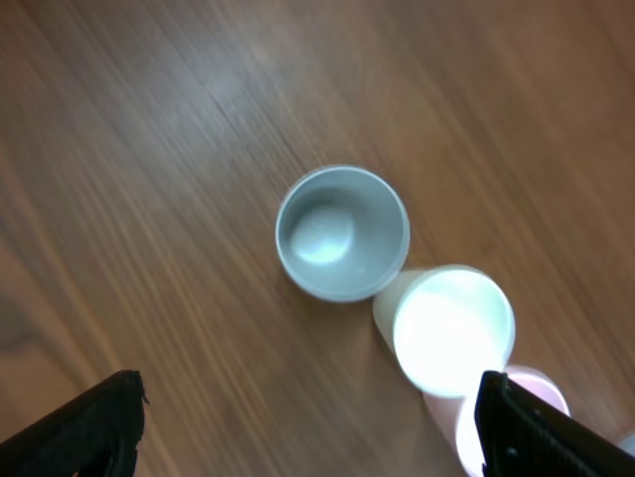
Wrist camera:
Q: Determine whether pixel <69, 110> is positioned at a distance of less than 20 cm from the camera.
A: No
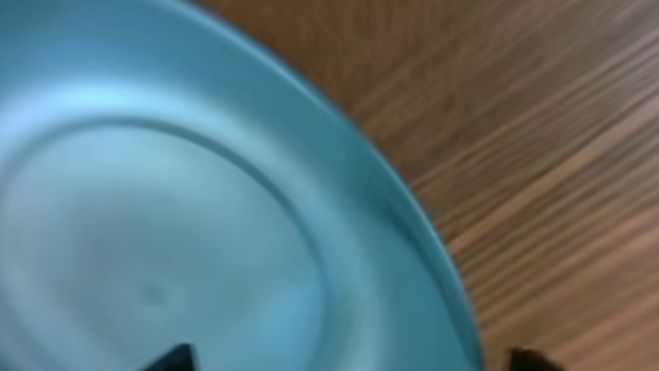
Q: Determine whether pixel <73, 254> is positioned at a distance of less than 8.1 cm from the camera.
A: No
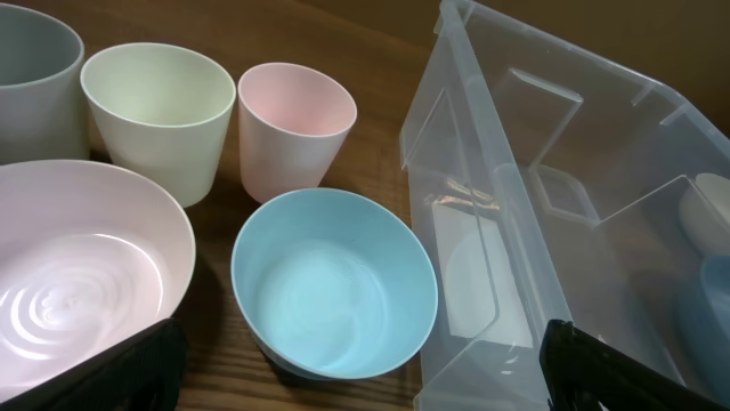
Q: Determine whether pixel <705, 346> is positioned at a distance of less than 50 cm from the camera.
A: Yes
